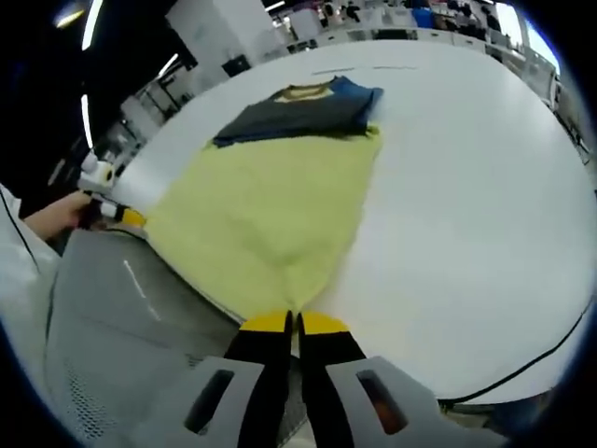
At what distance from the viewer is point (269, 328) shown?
0.092 m

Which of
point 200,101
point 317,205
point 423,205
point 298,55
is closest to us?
point 423,205

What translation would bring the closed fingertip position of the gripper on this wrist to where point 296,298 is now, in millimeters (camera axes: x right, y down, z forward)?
(-11, -4, 4)

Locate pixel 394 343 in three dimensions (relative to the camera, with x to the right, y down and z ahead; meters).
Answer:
(0.065, 0.077, 0.101)

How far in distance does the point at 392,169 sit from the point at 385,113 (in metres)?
0.119

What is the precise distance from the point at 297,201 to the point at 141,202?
1.660 feet

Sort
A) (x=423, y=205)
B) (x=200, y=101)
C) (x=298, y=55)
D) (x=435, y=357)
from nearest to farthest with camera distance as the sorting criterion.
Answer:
(x=435, y=357)
(x=423, y=205)
(x=298, y=55)
(x=200, y=101)

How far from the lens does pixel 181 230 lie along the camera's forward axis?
243 millimetres

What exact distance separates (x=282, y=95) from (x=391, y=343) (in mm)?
481

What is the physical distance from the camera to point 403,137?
0.624ft

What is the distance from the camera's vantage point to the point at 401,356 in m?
0.094

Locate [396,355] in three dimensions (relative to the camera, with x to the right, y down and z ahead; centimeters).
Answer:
(6.6, 8.4, 9.6)

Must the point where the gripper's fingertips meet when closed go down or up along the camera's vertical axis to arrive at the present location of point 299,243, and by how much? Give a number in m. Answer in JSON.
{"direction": "up", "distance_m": 0.041}

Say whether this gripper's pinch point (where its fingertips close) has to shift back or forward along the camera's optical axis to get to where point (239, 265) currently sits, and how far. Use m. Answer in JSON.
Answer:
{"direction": "forward", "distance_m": 0.042}

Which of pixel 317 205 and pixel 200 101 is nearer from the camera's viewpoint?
pixel 317 205

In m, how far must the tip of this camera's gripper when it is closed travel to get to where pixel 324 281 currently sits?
0.020

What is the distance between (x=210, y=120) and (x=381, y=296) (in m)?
0.666

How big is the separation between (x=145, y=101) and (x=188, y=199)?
728.2 centimetres

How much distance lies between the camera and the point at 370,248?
5.65 inches

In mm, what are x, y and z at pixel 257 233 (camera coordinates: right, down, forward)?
(-34, 8, 177)

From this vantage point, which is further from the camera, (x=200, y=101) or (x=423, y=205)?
(x=200, y=101)

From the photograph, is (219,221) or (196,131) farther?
(196,131)

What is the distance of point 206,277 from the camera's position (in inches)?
7.00

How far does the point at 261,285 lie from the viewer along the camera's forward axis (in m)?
0.150

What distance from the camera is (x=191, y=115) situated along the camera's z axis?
32.80 inches

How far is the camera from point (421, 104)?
0.213 metres

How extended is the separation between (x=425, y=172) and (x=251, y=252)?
0.182 m
